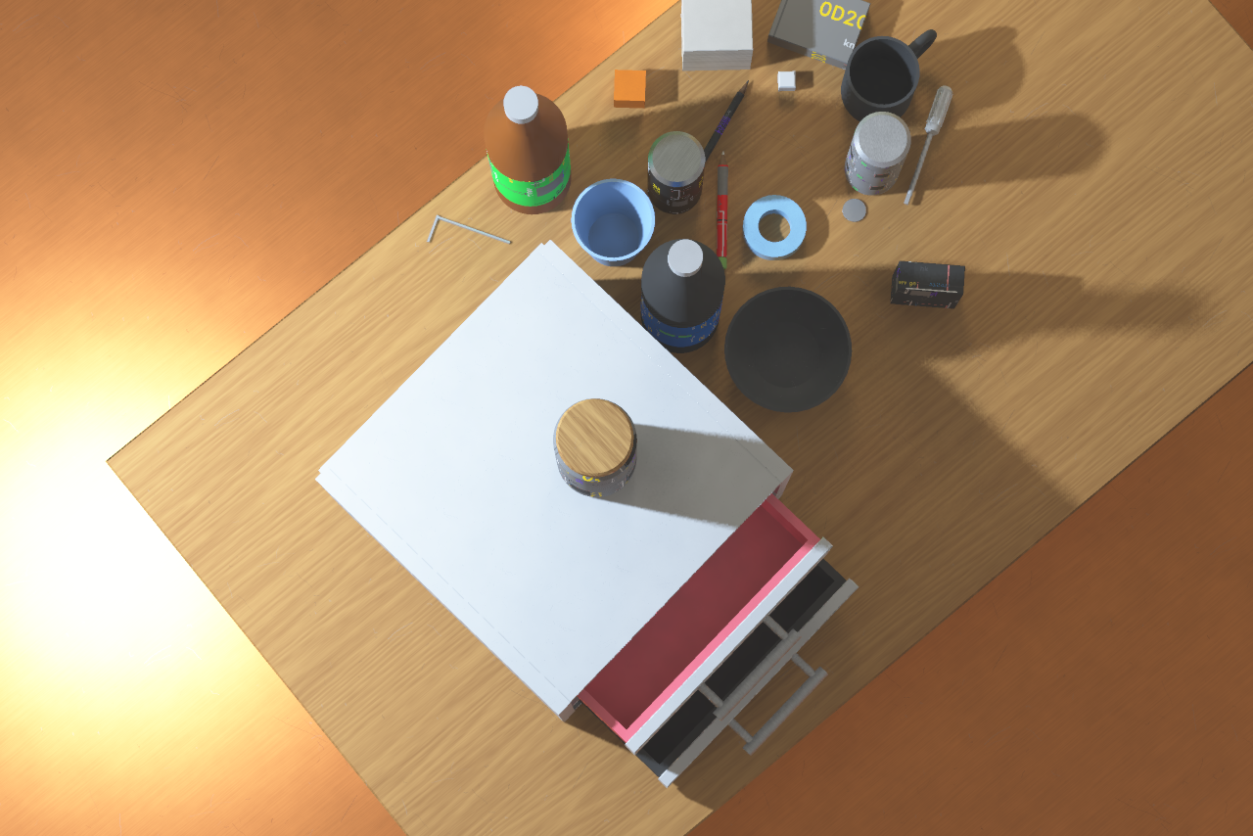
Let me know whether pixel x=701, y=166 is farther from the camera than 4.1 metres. No
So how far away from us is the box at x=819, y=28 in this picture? Estimated at 2.88 metres.
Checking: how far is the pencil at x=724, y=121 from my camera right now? The camera is 2.89 metres from the pencil at x=724, y=121.
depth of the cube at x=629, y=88 Roughly 2.87 metres from the viewpoint.
